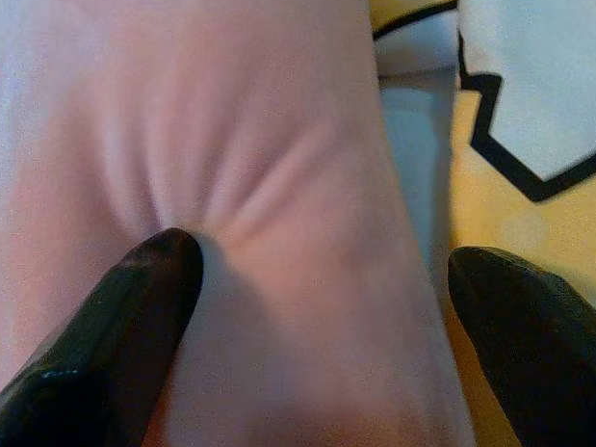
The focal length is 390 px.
Judge whether the puckered pillow located at [237, 118] lies more than 20 centimetres away from the camera.
Answer:
Nope.
Determine the distance from the puckered pillow located at [237, 118] to point [68, 238]. [centimetres]
Answer:
About 5.1 centimetres.
distance from camera to point [81, 8] (centimetres)?
Answer:
About 10.6 centimetres.
What's the range from the camera to point [352, 233] (centimetres)?
Answer:
About 9.8 centimetres.
Depth to point [68, 238], please. [centimetres]
Answer:
About 9.6 centimetres.
Point [119, 52] — depth (centimetres)?
Answer:
About 10.3 centimetres.
